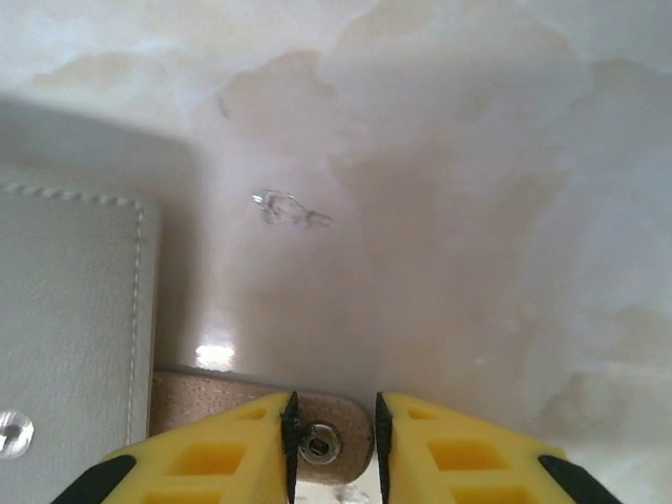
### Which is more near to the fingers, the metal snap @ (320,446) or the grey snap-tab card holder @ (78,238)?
The metal snap

